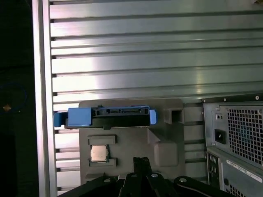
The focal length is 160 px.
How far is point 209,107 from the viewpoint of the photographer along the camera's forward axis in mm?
337

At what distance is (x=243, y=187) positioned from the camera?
23.0 cm

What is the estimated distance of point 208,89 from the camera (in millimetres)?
351

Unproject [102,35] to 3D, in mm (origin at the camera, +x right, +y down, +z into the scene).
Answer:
(-63, -140, 350)

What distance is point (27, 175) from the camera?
1130 mm

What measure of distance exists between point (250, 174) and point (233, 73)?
0.220 m

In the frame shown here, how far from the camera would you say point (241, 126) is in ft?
0.820

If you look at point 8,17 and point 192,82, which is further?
point 8,17

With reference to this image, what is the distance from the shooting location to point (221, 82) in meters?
0.352

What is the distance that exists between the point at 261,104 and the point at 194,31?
219 millimetres

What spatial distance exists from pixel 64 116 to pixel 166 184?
0.139 m

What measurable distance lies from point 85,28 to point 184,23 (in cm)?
21.7

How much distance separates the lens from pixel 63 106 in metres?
0.343

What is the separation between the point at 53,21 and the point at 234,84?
41.9 cm

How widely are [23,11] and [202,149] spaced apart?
1444mm

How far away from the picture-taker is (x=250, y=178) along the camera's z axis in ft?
0.707

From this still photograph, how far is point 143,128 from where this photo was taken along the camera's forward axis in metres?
0.338

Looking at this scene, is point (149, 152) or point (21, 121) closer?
point (149, 152)

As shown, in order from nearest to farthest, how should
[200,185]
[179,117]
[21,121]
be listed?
[200,185] < [179,117] < [21,121]

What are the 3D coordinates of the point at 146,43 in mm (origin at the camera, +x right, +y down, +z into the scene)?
(32, -122, 351)

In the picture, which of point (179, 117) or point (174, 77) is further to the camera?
point (174, 77)

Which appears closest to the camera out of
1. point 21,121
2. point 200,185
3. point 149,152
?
point 200,185

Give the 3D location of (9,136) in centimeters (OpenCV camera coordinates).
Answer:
(-86.0, 25.6, 113.7)
